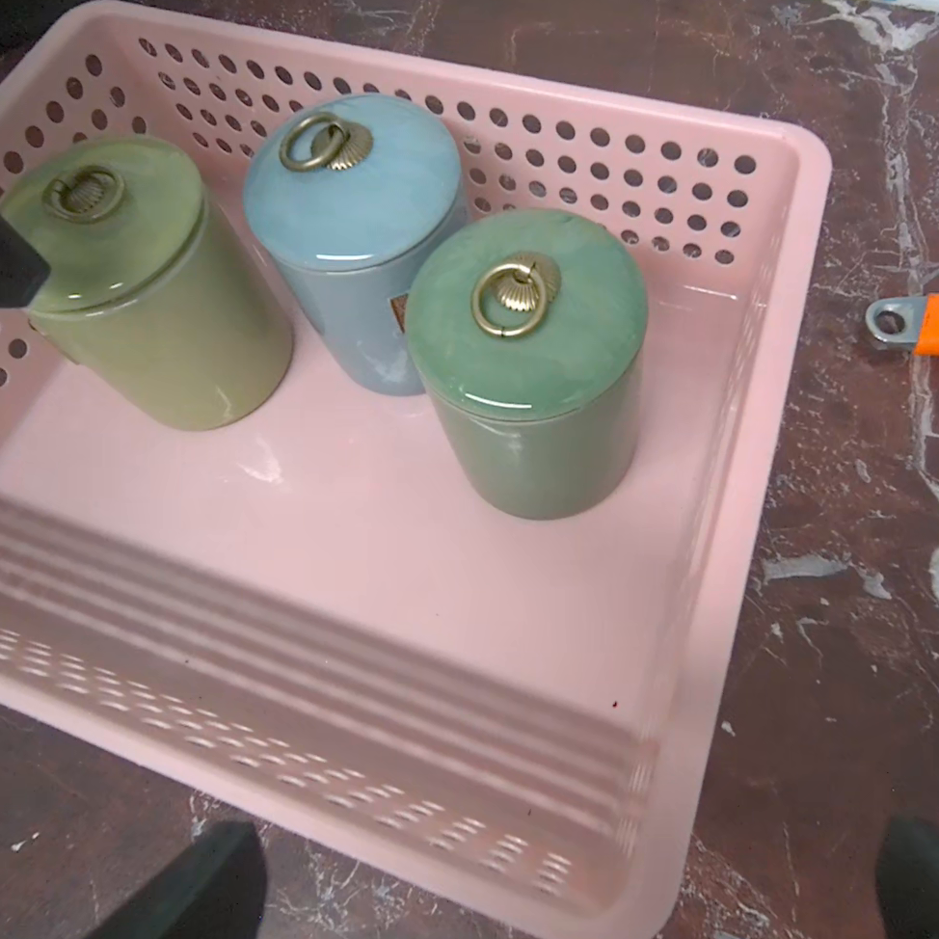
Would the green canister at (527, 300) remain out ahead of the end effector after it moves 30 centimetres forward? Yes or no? No
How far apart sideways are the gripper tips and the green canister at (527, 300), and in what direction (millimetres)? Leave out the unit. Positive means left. +14
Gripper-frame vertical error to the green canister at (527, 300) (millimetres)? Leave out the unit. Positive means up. +45
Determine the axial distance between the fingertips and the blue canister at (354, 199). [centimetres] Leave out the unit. 17.9
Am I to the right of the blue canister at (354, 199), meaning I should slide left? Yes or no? Yes
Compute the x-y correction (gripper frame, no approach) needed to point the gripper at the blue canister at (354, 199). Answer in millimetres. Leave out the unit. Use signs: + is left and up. +76, +69
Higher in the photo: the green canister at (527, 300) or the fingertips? The green canister at (527, 300)
